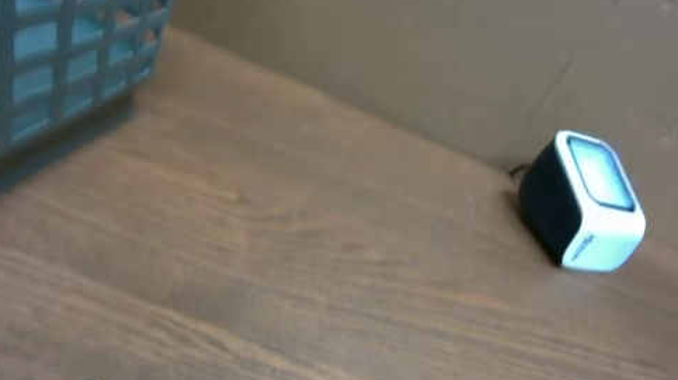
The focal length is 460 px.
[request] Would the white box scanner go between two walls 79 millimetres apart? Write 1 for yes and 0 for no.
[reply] 0
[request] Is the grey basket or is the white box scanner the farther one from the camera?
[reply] The white box scanner.
